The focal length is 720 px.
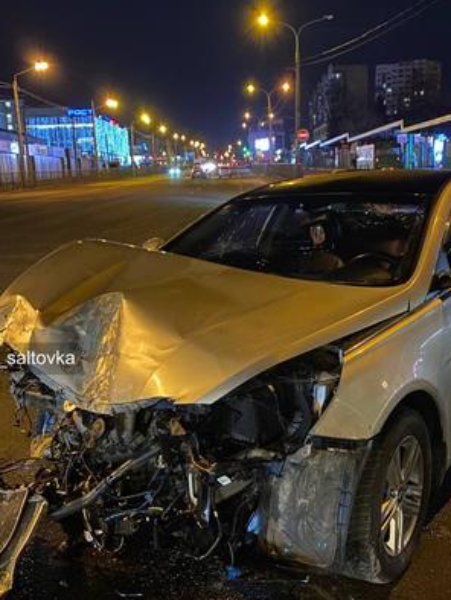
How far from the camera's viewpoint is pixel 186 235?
16.4 feet

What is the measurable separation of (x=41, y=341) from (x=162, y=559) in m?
1.18

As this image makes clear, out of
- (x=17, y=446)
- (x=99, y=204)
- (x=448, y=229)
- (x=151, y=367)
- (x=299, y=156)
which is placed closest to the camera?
(x=151, y=367)

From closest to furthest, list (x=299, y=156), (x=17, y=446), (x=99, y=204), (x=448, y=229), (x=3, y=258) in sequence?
(x=448, y=229) → (x=17, y=446) → (x=3, y=258) → (x=99, y=204) → (x=299, y=156)

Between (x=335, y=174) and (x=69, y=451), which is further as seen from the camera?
(x=335, y=174)

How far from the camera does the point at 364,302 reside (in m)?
3.15

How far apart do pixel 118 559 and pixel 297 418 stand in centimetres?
124

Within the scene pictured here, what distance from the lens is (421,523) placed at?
3.35 metres

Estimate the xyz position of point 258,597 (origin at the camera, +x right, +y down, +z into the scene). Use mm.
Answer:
(143, 1302, 3081)

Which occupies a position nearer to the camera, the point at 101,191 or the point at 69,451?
the point at 69,451

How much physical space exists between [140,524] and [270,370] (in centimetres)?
89

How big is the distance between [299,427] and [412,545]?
99 cm

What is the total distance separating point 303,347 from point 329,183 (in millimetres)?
2286

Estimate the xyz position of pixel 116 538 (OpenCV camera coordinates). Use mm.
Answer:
(-491, 1072, 3203)

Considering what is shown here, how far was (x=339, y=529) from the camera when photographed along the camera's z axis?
2.77 m

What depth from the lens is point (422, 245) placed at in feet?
12.0

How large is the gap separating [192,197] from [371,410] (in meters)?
32.7

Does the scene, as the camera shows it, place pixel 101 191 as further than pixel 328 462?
Yes

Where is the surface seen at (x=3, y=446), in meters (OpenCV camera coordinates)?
(-1.49, 0.99, 4.83)

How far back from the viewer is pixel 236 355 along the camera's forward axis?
8.79 ft

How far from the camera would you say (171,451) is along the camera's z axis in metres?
2.80

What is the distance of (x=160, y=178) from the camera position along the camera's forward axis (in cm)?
7680

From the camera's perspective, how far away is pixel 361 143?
77566 millimetres
